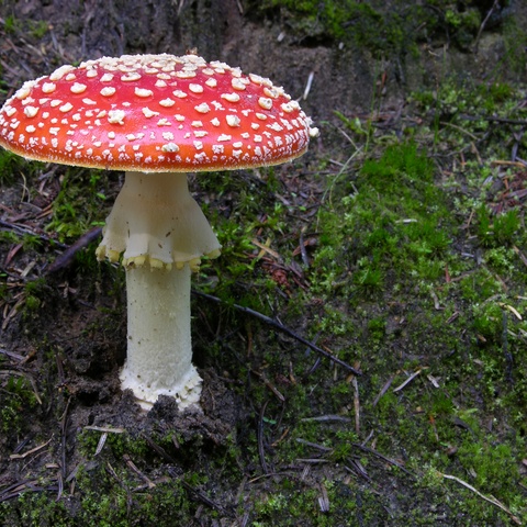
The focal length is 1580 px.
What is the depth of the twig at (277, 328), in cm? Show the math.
Edges: (194, 289), (360, 375)
True size ≈ 9.1 cm
Apparent size = √((360 − 194)² + (375 − 289)²) = 187 px
Depth = focal length × true size ÷ apparent size = 1580 × 9.1 ÷ 187 = 76.9 cm
